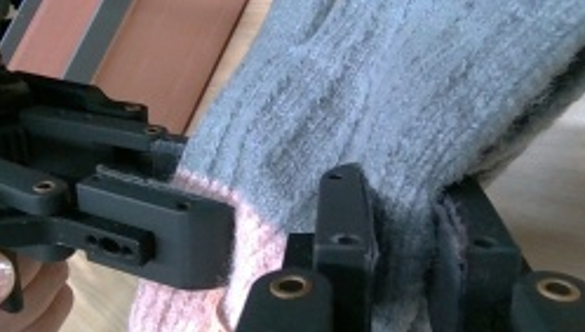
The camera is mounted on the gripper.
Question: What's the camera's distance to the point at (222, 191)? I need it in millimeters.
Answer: 130

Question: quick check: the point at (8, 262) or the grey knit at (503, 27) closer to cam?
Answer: grey knit at (503, 27)

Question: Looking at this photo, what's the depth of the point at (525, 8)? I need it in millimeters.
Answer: 82

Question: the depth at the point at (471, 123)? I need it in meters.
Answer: 0.085

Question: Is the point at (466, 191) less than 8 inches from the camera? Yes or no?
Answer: yes

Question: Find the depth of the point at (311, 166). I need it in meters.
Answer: 0.127

